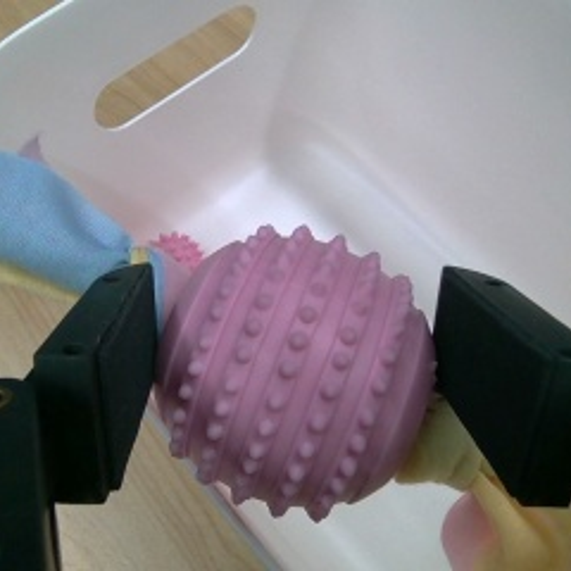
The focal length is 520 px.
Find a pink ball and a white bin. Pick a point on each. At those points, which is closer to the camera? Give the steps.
Pink ball: pixel (293, 374), depth ≈ 8.8 cm
White bin: pixel (493, 136), depth ≈ 22.4 cm
Compare the depths: 8.8 < 22.4
Answer: pink ball
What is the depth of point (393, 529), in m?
0.235
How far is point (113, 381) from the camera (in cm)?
7.5
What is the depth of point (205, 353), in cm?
9.1
